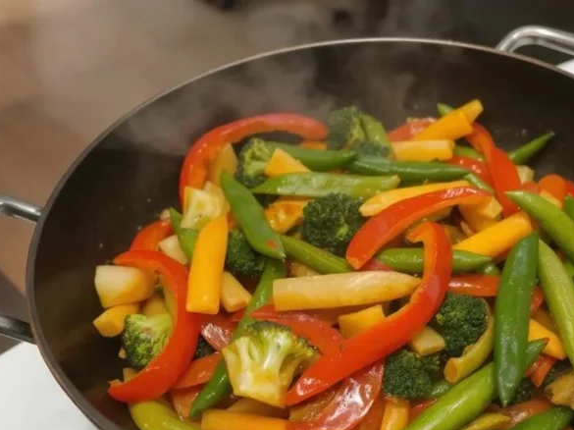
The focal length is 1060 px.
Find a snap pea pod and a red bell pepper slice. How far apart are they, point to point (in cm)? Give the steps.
Snap pea pod: pixel (438, 422), depth ≈ 44.3 cm
Red bell pepper slice: pixel (391, 325), depth ≈ 45.8 cm
Difference in the image plane ≈ 4.4 cm
Depth difference = 45.8 - 44.3 = 1.5 cm
Straight-line distance = √(difference in the image plane² + depth difference²) = √(4.4² + 1.5²) = 4.6 cm
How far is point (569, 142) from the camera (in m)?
0.584
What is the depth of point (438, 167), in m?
0.552
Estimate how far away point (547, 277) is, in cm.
49.9
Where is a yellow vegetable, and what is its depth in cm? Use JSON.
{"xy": [341, 290], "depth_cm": 47.6}
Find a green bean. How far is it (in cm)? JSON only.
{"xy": [566, 308], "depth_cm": 48.8}
